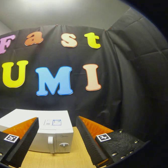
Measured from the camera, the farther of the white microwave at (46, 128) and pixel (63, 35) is pixel (63, 35).
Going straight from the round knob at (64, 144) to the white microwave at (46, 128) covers 0.13 metres.
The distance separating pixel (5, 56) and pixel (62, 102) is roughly 0.85 metres.
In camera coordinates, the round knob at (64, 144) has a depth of 0.28 metres.
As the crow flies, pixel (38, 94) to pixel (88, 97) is 0.47 metres.
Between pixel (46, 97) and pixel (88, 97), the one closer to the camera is pixel (46, 97).
